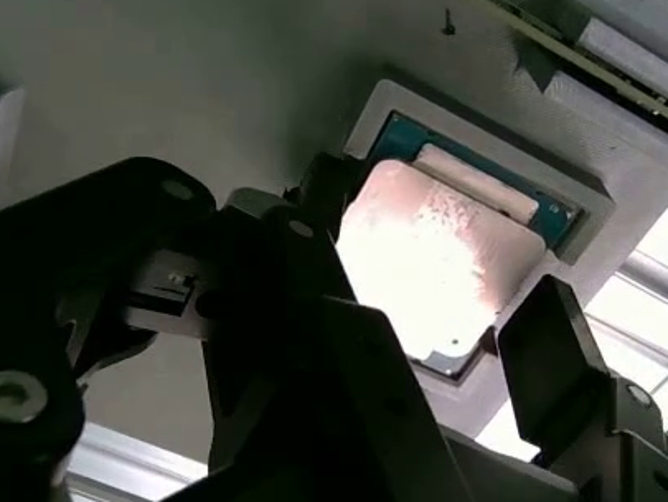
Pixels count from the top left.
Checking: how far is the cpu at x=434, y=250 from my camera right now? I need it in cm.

14.2

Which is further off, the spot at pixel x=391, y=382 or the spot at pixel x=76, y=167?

spot at pixel x=76, y=167

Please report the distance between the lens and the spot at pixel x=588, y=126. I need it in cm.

14.0

